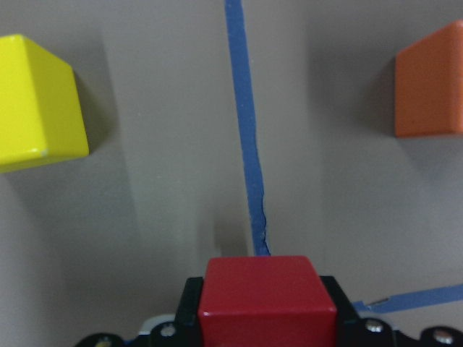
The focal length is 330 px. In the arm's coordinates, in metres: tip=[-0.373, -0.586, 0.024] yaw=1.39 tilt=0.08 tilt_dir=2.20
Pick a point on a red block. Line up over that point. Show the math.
Red block: at (265, 301)
Where the gripper would land: (259, 294)
Gap right in the picture ≈ -0.002 m
Gap up in the picture ≈ 0.010 m (measured in the arm's xy plane; from this camera angle, the point appears below the landing spot)
Picture right, in the arm's axes = (cos(yaw), sin(yaw)) = (cos(1.39), sin(1.39)) = (0.180, 0.984)
Picture up, in the arm's axes = (-sin(yaw), cos(yaw)) = (-0.984, 0.180)
Move = gap right × picture right + gap up × picture up = -0.002 × (0.180, 0.984) + 0.010 × (-0.984, 0.180) = (-0.010, 0.000) m
Target = tip + move = (-0.373, -0.586) + (-0.010, 0.000) = (-0.383, -0.586) m
Distance to move = √((-0.010)² + 0.000²) = 0.010 m
Lined up to begin with (within 0.02 m)? 0.010 < 0.02, so yes
